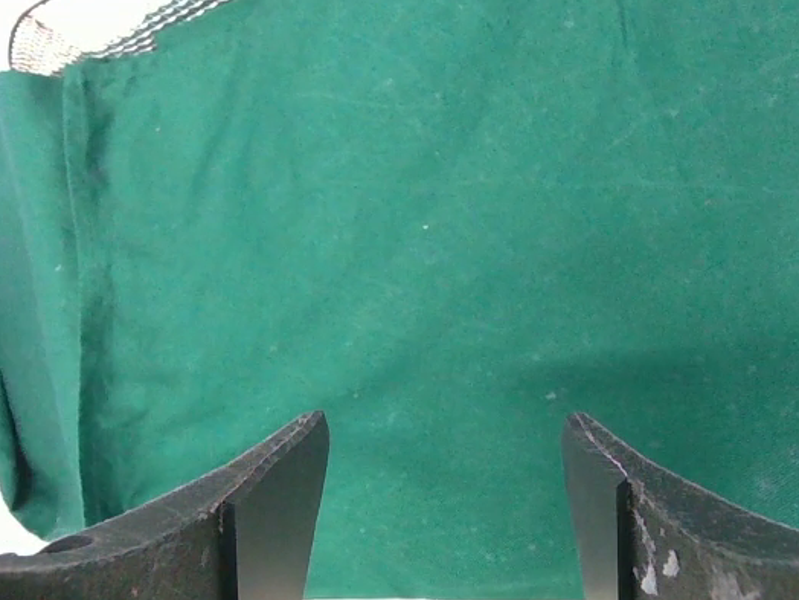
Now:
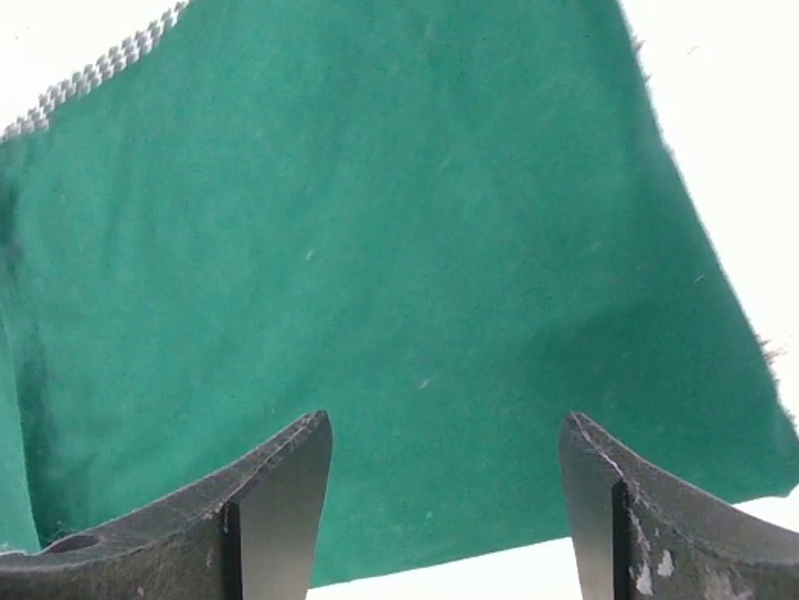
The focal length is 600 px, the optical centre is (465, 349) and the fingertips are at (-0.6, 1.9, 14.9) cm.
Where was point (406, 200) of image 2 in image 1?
[557, 180]
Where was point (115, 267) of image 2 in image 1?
[201, 209]
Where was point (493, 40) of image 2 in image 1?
[710, 2]
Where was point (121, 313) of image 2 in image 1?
[201, 260]
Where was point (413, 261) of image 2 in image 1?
[556, 251]
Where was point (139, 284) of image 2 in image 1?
[224, 232]
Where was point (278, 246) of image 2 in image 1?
[390, 211]
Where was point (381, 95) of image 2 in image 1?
[548, 54]
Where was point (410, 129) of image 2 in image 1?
[579, 97]
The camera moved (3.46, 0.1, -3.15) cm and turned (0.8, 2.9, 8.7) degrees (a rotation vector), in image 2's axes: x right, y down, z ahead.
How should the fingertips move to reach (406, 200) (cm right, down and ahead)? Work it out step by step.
Same point in image 1: (557, 180)
Lens distortion: small
Without the rotation = (557, 180) rotated by (-0.8, -2.9, -8.7) degrees = (500, 180)
Parallax in x = 500 − 406 = 94 px
Pixels from centre = 500 − 465 = 35 px
Depth = (focal length × move right − pixels from centre × move ahead) ÷ parallax = (600 × 3.46 − 35 × (-3.15)) ÷ 94 = (2076 − (-110.25)) ÷ 94 = 2186.25 ÷ 94 = 23.3 cm
Right of the camera = (x − centre x) × depth ÷ focal length = (406 − 465) × 23.3 ÷ 600 = -2.3 cm
Down from the camera = (y − centre y) × depth ÷ focal length = (200 − 349) × 23.3 ÷ 600 = -5.8 cm
From the fingertips = (right, down, depth) − fingertips = (-2.3, -5.8, 23.3) − (-0.6, 1.9, 14.9) = (-1.7, -7.7, 8.4) cm
Is that point where the fingertips would close? no
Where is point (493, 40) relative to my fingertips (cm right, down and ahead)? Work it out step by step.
Same point in image 1: (710, 2)
Lens distortion: small
Without the rotation = (710, 2) rotated by (-0.8, -2.9, -8.7) degrees = (621, -11)
Parallax in x = 621 − 493 = 128 px
Pixels from centre = 621 − 465 = 156 px
Depth = (focal length × move right − pixels from centre × move ahead) ÷ parallax = (600 × 3.46 − 156 × (-3.15)) ÷ 128 = (2076 − (-491.4)) ÷ 128 = 2567.4 ÷ 128 = 20.1 cm
Right of the camera = (x − centre x) × depth ÷ focal length = (493 − 465) × 20.1 ÷ 600 = 0.9 cm
Down from the camera = (y − centre y) × depth ÷ focal length = (40 − 349) × 20.1 ÷ 600 = -10.4 cm
From the fingertips = (right, down, depth) − fingertips = (0.9, -10.4, 20.1) − (-0.6, 1.9, 14.9) = (1.5, -12.3, 5.2) cm
Is that point where the fingertips would close? no
